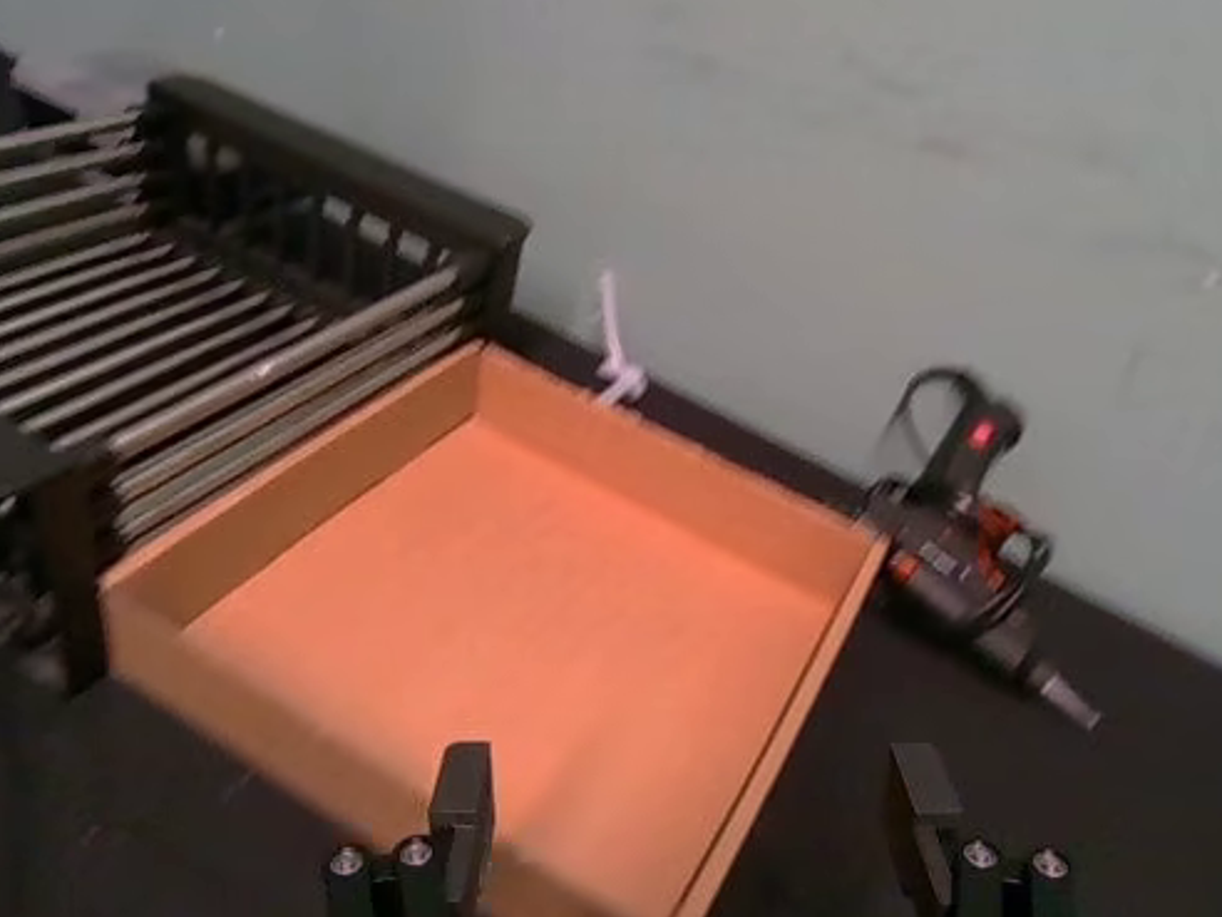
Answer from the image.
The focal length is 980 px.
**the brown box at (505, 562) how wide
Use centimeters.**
19.8 cm

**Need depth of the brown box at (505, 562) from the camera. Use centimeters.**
I'd estimate 38.7 cm.

